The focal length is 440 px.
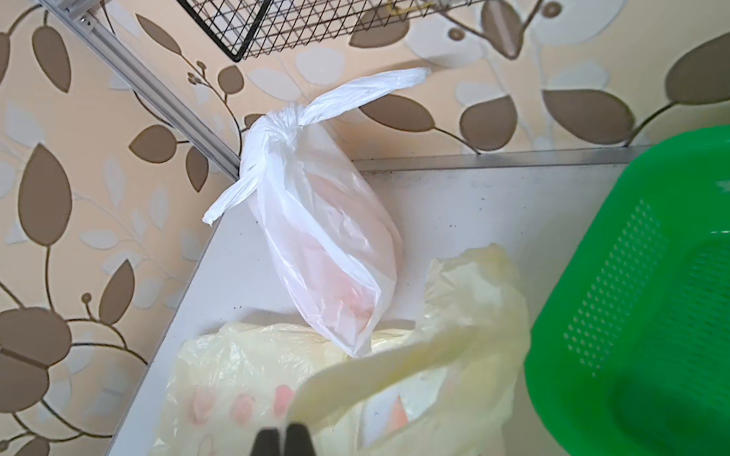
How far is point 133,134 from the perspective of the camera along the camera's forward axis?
740 millimetres

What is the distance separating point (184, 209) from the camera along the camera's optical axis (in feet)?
2.750

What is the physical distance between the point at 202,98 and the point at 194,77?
56 millimetres

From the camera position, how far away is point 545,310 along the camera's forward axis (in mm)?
387

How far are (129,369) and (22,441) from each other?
190 mm

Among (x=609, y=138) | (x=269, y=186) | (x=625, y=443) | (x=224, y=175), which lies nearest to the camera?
(x=625, y=443)

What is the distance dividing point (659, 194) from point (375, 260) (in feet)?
0.824

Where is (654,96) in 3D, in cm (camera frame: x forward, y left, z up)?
(49.1, -27.3, 12.1)

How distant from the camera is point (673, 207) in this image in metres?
0.438

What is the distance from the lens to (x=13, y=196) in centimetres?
58.9

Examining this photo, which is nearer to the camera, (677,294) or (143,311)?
(677,294)

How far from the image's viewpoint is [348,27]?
517 millimetres

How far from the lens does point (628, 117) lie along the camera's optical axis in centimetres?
52.1

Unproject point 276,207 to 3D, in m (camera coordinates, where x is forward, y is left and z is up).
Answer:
(0.497, 0.103, 0.023)

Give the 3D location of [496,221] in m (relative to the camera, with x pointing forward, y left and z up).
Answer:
(0.564, -0.147, 0.009)

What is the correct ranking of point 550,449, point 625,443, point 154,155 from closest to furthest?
point 625,443 < point 550,449 < point 154,155

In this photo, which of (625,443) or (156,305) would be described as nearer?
(625,443)

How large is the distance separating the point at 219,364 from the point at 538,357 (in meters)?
0.437

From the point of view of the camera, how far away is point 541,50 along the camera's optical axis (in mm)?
479

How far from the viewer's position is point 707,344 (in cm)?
41.8

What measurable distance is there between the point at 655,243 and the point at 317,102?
1.087ft

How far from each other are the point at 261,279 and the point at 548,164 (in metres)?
0.430
